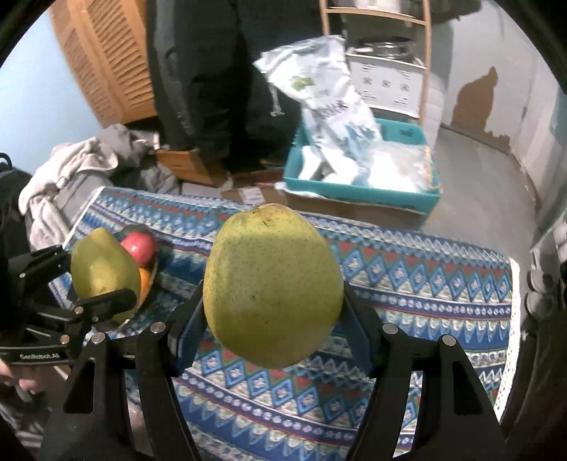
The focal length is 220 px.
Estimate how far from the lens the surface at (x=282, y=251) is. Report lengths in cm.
approximately 8.7 cm
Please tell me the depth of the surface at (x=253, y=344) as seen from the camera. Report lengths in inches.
approximately 3.3 in
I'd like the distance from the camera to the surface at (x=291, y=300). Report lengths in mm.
approximately 84 mm
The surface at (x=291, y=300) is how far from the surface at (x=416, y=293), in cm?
approximately 27.9 cm
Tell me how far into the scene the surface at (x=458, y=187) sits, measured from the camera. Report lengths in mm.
approximately 760 mm
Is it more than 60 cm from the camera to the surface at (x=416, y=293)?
no
